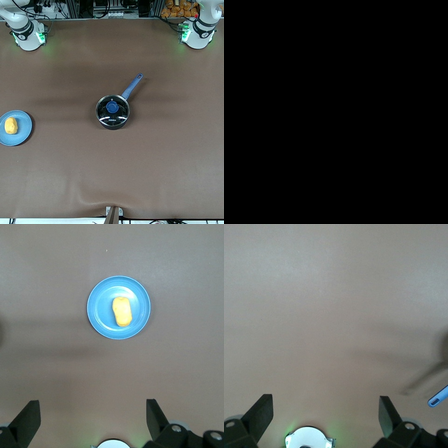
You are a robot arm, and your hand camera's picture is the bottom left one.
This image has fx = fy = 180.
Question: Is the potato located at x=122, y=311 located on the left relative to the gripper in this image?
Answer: No.

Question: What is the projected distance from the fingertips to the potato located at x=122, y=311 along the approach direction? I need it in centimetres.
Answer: Roughly 38.7 cm.

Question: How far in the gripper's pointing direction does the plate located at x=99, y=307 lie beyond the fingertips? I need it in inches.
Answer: Roughly 17.1 in.

